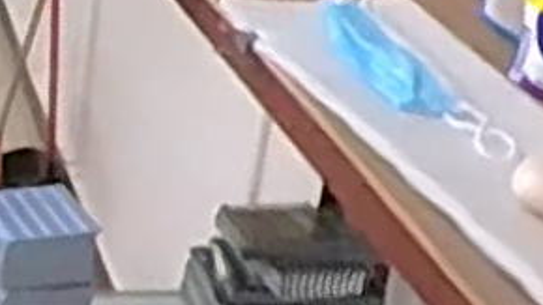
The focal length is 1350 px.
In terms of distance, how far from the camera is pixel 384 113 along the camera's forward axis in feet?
2.525

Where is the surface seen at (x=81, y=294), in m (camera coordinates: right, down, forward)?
(-0.207, 0.156, 1.463)

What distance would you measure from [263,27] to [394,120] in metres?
0.166

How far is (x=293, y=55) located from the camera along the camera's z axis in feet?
2.804

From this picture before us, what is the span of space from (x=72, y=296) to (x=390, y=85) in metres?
0.747

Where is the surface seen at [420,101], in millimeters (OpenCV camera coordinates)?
(84, -29, 784)

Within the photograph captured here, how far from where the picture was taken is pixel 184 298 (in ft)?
5.883

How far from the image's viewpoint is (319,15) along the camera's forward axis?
91.9 cm

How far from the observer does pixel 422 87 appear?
0.801m

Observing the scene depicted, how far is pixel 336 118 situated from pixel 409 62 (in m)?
0.089

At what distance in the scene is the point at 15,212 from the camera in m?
1.517

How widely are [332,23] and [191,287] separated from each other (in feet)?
3.102

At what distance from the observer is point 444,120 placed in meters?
0.772

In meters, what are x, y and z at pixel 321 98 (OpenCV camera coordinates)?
(0.029, -0.032, 0.795)

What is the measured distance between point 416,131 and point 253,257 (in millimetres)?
905

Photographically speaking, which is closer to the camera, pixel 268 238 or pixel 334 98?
pixel 334 98

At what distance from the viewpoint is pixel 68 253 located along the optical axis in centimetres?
144.4

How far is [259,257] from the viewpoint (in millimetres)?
1646

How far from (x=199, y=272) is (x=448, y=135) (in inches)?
42.66
